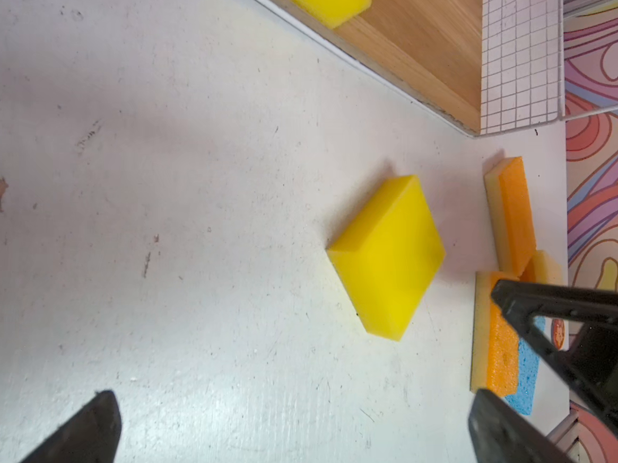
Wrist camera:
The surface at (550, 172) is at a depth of 0.59m.
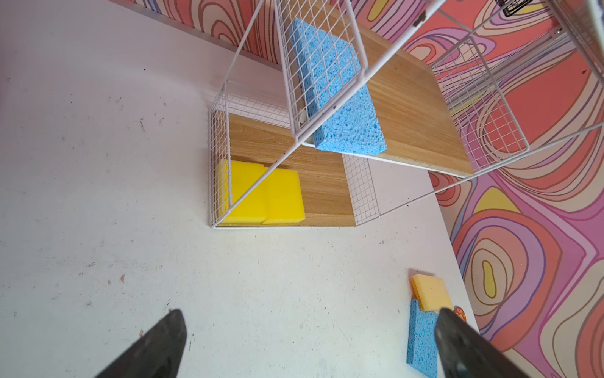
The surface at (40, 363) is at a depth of 0.26m.
